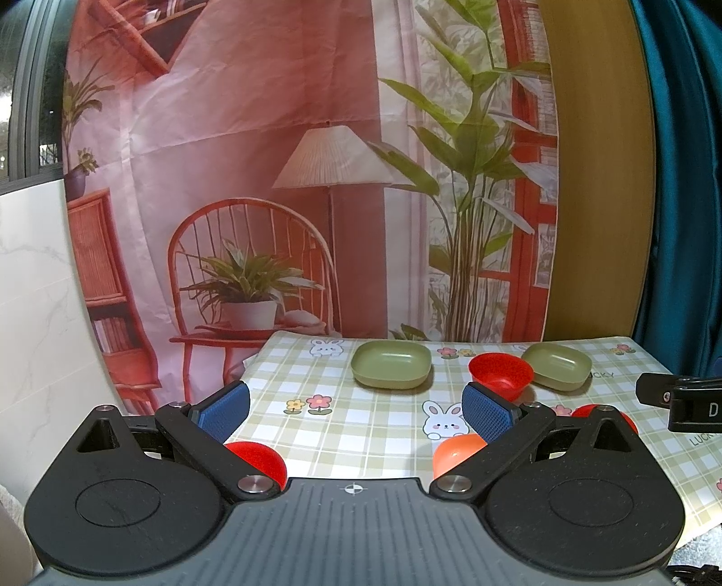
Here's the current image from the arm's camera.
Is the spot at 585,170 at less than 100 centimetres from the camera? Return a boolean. true
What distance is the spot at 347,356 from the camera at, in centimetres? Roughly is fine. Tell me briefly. The spot at 347,356 sits 74 centimetres from the camera.
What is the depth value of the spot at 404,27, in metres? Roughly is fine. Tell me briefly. The spot at 404,27 lies at roughly 0.52 metres from the camera.
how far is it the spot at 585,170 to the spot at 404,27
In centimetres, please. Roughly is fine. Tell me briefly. The spot at 404,27 lies at a distance from the spot at 585,170 of about 51 centimetres.
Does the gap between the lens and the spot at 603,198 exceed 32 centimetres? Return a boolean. true
